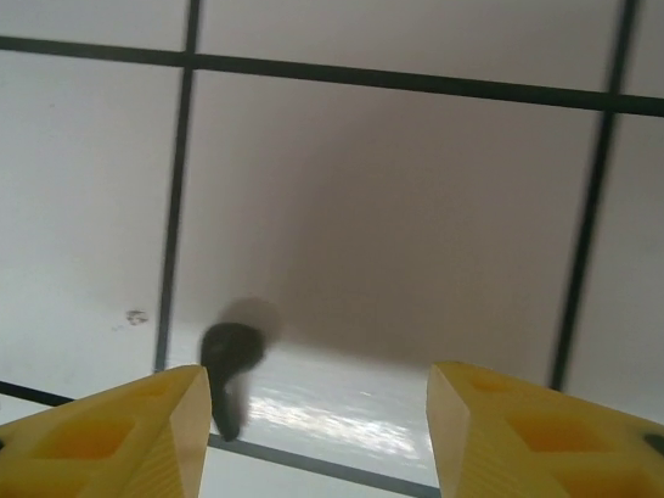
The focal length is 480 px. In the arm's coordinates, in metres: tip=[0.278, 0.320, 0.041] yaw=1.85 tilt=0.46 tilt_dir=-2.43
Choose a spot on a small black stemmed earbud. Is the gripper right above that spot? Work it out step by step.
Small black stemmed earbud: at (229, 358)
Going straight down, the gripper lands at: (340, 341)
Error right in the picture ≈ -0.027 m
Error up in the picture ≈ -0.004 m
Picture right, in the arm's axes = (cos(yaw), sin(yaw)) = (cos(1.85), sin(1.85)) = (-0.276, 0.961)
Picture up, in the arm's axes = (-sin(yaw), cos(yaw)) = (-0.961, -0.276)
Move = error right · picture right + error up · picture up = -0.027 · (-0.276, 0.961) + (-0.004) · (-0.961, -0.276) = (0.011, -0.025) m
New position = tip + move = (0.278, 0.320) + (0.011, -0.025) = (0.289, 0.295) m
Distance to move = √(0.011² + (-0.025)²) = 0.027 m
Lined up (within 0.02 m)? 0.027 ≥ 0.02, so no
